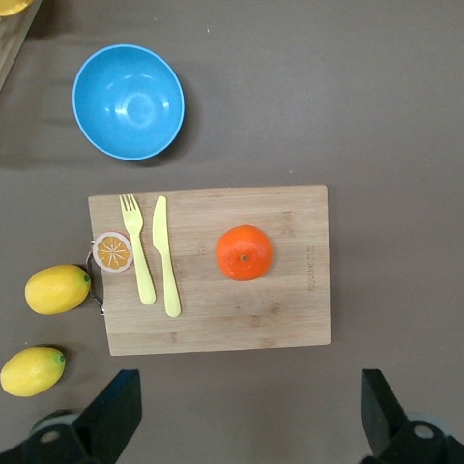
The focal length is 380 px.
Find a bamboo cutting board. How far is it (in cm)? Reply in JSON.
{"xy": [277, 309], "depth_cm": 54.8}
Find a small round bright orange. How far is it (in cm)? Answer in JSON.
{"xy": [244, 248], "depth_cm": 47.4}
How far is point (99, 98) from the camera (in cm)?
47.4
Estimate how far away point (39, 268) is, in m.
0.54
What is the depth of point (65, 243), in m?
0.54
